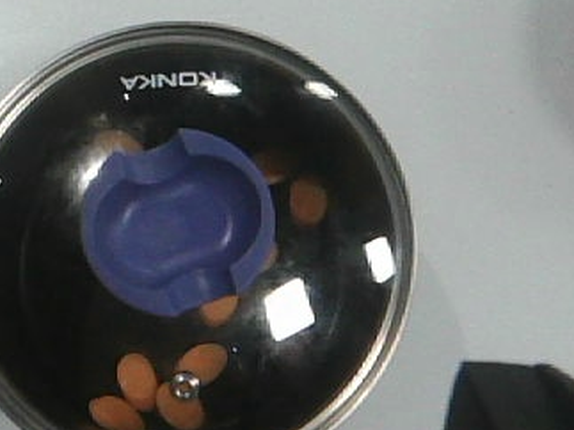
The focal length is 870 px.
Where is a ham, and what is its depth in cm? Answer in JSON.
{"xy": [150, 386], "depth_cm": 30.7}
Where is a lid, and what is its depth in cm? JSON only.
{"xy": [180, 253], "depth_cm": 27.4}
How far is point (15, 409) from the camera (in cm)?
31.4
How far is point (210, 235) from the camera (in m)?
0.276
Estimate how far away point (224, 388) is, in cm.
30.6
